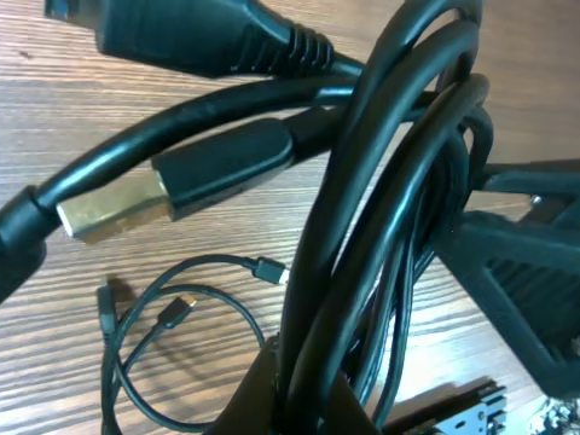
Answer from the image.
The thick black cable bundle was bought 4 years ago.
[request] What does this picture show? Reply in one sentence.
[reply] A bundle of black cables is seen close to the camera above a wood-grain surface, where more thin cables with small plugs are lying.
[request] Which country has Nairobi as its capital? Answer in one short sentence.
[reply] Nairobi is the capital of Kenya.
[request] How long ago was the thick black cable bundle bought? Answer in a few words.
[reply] 4 years ago
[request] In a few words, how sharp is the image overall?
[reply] Slightly soft and blurry
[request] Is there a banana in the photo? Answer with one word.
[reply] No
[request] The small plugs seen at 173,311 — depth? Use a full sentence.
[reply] Measured from the camera, the small plugs seen at 173,311 are 30.8 centimeters away.
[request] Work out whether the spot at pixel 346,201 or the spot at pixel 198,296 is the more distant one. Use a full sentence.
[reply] Measured from the camera, the farther of the spot at pixel 346,201 and the spot at pixel 198,296 is the spot at pixel 198,296.
